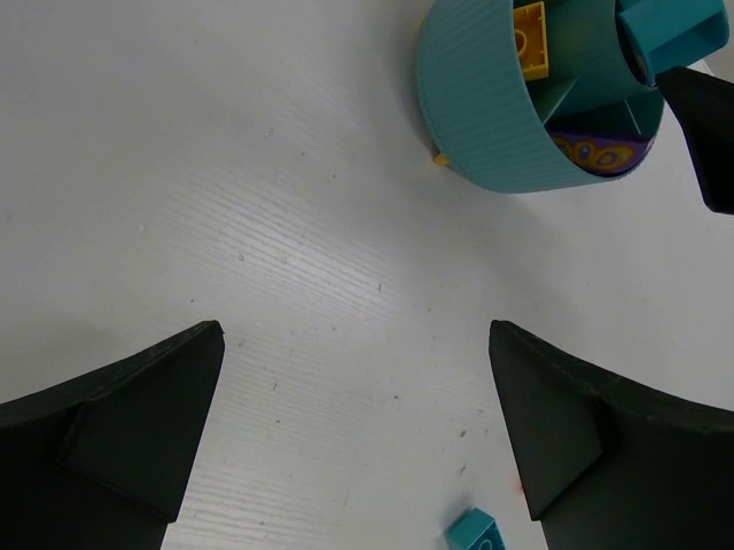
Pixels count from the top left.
Q1. Turn the image a quarter turn counterclockwise. Which of the yellow lego located at (x=531, y=39) or the small teal brick located at (x=475, y=532) would then be further left?
A1. the yellow lego

Q2. After a left-right mirror of this image, would the yellow lego located at (x=531, y=39) sit in the left or right half?
A2. left

